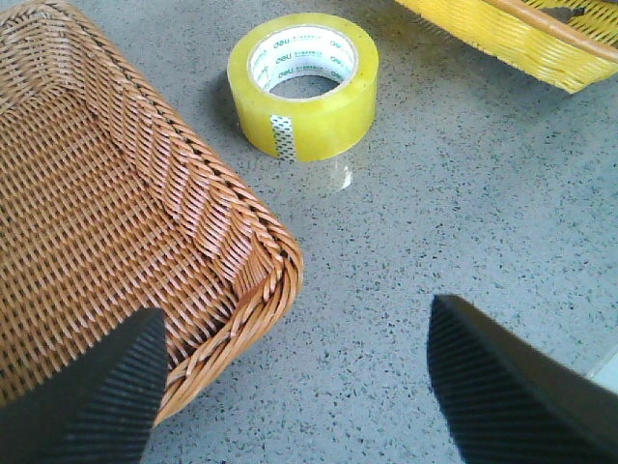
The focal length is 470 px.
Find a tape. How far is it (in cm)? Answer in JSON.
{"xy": [305, 43], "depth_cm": 38.2}
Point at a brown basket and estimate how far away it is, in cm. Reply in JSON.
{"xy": [126, 217], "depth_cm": 32.7}
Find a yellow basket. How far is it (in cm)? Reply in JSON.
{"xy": [572, 55], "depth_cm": 32.0}
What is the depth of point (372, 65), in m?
0.338
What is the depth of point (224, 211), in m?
0.273
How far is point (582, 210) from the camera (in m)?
0.309
